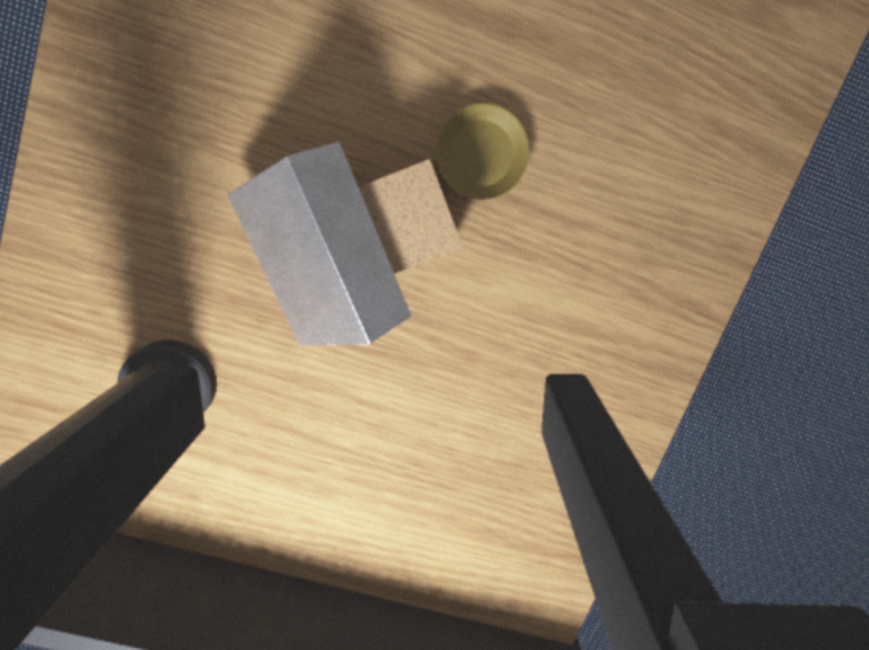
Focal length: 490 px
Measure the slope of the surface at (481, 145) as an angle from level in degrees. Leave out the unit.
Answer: 0
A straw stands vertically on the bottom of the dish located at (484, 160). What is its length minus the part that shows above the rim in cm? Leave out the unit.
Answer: 1.2
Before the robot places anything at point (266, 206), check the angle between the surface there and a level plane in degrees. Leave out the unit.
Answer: 47
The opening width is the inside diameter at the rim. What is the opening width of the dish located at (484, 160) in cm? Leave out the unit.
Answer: 8.6
